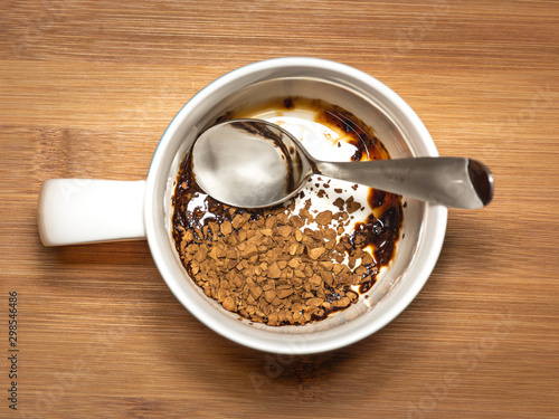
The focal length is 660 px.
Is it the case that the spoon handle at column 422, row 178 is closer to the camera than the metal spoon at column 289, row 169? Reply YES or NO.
YES

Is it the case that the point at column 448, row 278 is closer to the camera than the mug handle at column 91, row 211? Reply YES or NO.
NO

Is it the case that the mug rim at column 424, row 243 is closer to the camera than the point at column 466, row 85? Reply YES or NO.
YES

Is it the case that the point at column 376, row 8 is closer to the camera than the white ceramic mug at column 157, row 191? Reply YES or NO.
NO

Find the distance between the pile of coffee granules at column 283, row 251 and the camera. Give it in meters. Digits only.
0.213

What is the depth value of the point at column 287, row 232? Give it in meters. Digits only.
0.215

